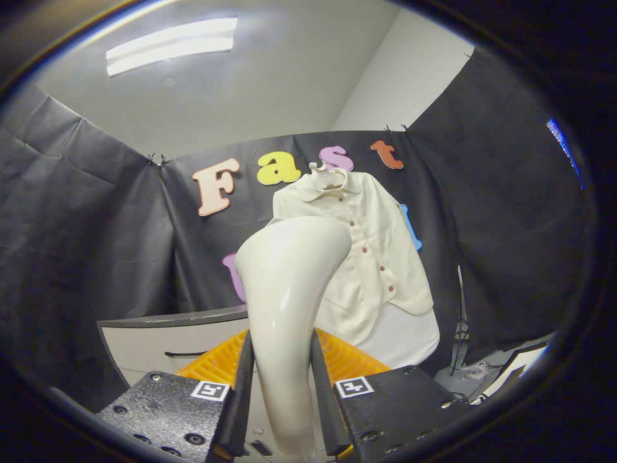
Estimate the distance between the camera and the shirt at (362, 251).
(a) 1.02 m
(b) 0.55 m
b
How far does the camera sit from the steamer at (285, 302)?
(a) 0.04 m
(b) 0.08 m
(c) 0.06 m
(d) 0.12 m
d
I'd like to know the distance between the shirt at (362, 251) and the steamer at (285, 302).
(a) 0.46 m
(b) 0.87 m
a
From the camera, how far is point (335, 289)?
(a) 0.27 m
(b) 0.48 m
b
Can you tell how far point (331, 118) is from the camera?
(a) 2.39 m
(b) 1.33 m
a
